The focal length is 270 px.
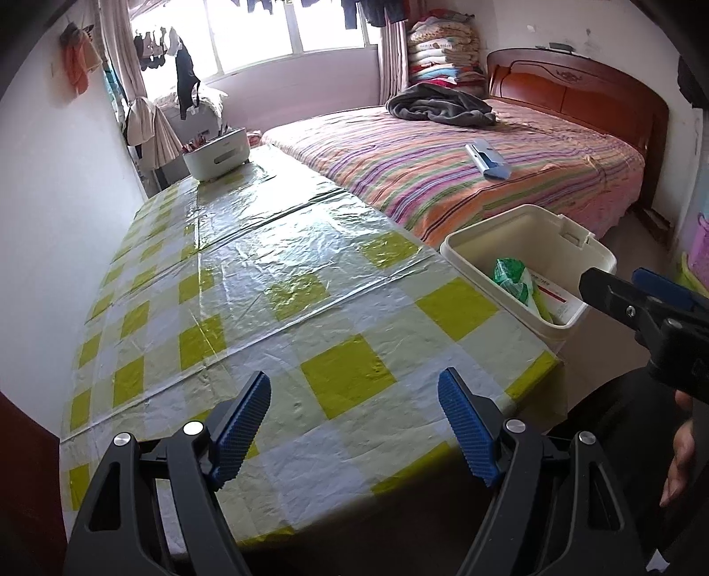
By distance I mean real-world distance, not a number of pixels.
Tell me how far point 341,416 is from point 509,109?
78.16 inches

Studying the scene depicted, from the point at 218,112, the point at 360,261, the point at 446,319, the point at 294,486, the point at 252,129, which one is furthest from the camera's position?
the point at 252,129

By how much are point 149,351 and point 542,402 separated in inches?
15.57

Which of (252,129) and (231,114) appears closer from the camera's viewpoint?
(231,114)

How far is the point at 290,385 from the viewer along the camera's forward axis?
19.8 cm

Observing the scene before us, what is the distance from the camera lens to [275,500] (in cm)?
13.6

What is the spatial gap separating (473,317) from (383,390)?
10.0cm

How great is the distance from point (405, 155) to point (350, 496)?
57.8cm

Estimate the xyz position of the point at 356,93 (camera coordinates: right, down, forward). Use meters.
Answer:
(0.023, -2.173, 2.247)

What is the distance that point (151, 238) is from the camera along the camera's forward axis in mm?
483

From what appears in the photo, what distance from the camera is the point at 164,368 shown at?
0.734 feet

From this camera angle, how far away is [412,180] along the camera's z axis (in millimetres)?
421

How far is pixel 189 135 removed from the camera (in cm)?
142.8

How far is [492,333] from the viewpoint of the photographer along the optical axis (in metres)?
0.202

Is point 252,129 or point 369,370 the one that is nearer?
point 369,370

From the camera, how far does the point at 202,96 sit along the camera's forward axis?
1.283 m

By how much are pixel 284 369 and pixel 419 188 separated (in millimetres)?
342

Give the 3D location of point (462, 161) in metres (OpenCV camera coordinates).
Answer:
(0.213, -0.275, 0.457)

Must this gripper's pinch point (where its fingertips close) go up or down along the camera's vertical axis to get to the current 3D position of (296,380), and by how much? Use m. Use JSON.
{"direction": "down", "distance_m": 0.027}

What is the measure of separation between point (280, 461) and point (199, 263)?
0.311 meters

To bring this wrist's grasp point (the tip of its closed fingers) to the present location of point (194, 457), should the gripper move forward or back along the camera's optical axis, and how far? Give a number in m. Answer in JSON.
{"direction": "back", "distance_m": 0.073}

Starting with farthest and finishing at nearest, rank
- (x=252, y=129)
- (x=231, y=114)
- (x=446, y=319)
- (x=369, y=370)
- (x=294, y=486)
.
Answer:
1. (x=252, y=129)
2. (x=231, y=114)
3. (x=446, y=319)
4. (x=369, y=370)
5. (x=294, y=486)

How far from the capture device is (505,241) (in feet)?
1.072

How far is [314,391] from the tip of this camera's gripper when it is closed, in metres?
0.075

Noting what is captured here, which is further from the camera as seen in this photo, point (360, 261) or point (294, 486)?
point (360, 261)

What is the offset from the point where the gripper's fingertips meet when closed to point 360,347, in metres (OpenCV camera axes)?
(0.005, 0.002, 0.084)

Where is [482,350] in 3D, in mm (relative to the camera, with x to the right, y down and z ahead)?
(100, 38, 192)
